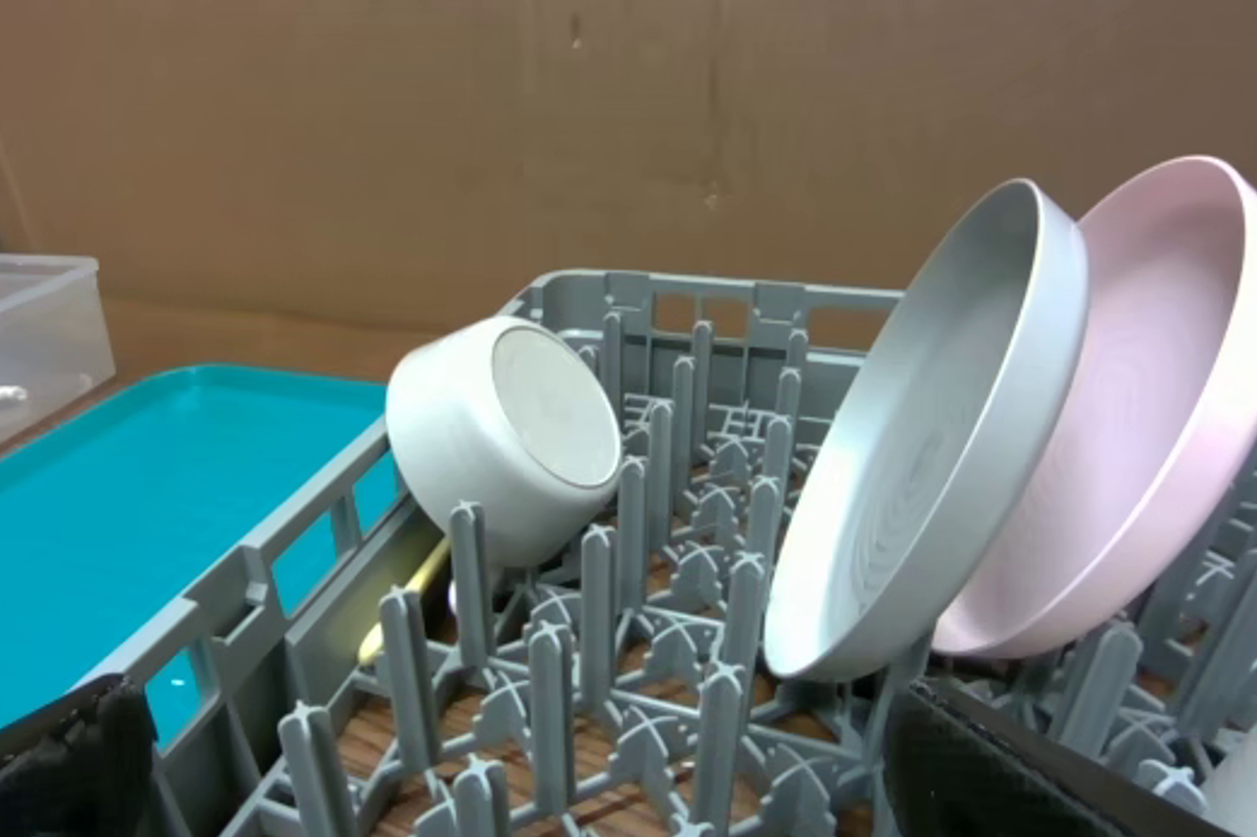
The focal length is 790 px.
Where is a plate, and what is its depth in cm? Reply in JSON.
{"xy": [949, 408], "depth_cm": 28.2}
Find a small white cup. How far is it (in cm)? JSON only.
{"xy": [500, 418], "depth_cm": 31.4}
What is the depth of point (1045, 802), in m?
0.067
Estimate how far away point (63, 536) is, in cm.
44.8
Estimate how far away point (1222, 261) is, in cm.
22.6
